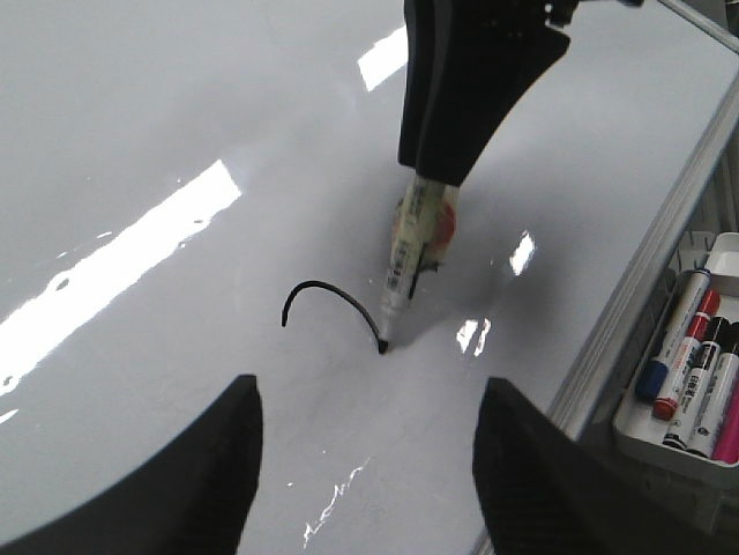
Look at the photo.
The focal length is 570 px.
(1) Determine whether the surface at (319,176) is positioned at a distance of less than 6 inches from the camera.
Solution: No.
(2) Determine whether the surface at (422,126) is positioned at a distance of less than 20 inches from the camera.
Solution: Yes.
(3) Determine whether the surface at (575,259) is positioned at a distance of less than 8 inches from the camera.
Solution: No.
(4) Determine whether the surface at (230,491) is positioned at a distance of less than 5 inches from the camera.
Solution: Yes.
